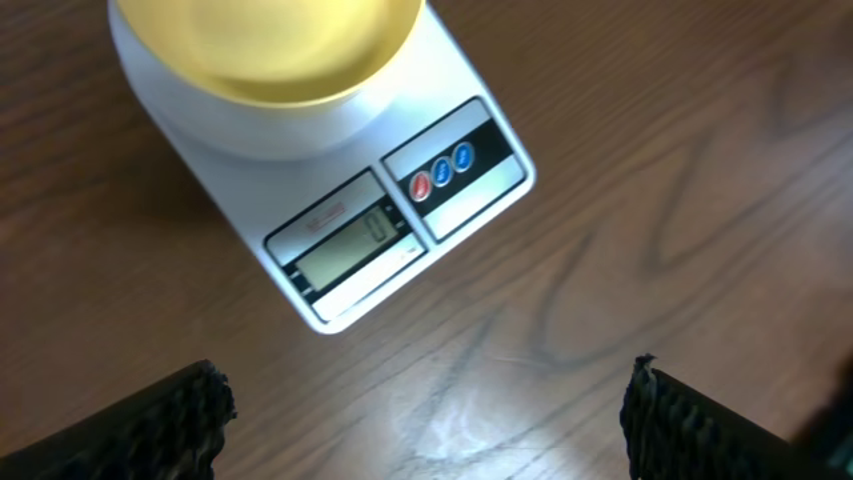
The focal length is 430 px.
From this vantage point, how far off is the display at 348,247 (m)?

0.225

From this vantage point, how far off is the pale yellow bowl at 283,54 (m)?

0.201

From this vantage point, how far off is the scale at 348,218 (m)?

0.224

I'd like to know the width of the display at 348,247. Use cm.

1.9

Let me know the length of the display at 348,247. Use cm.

5.2

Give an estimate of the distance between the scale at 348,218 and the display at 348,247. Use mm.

15

